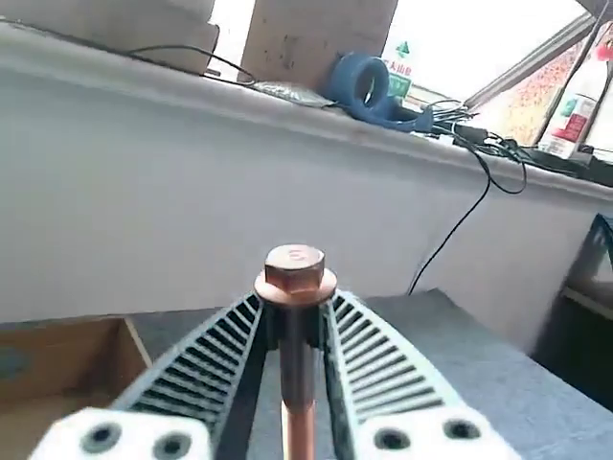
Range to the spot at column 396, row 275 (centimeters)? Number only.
68
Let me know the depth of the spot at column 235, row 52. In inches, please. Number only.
18
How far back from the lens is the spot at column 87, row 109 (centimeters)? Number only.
37
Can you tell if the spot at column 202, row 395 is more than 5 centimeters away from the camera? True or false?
True.
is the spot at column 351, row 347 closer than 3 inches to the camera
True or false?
False.
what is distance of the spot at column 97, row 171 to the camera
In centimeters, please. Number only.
39
